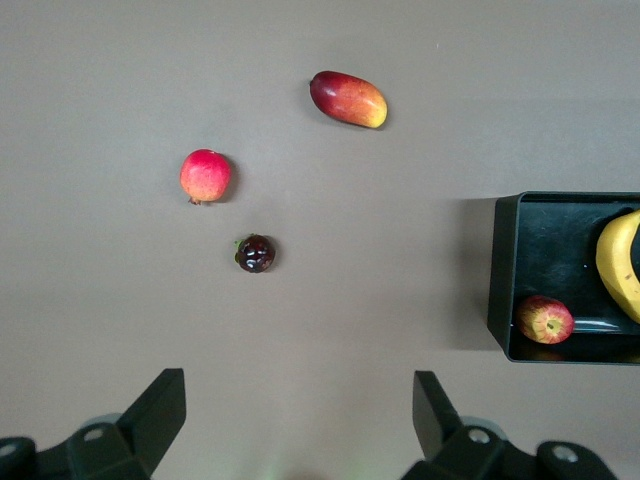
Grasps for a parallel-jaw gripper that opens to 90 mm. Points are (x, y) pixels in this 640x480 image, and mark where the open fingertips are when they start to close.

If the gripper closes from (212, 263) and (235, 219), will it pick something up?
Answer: No

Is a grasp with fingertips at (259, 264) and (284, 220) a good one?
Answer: No

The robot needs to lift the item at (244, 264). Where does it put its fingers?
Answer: [[243, 233], [271, 272]]

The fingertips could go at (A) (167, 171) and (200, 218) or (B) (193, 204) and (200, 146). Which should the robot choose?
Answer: B

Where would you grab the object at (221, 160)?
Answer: [[204, 205], [208, 147]]

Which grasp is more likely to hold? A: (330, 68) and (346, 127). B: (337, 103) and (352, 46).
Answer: A

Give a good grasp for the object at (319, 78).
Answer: [[340, 128], [355, 72]]

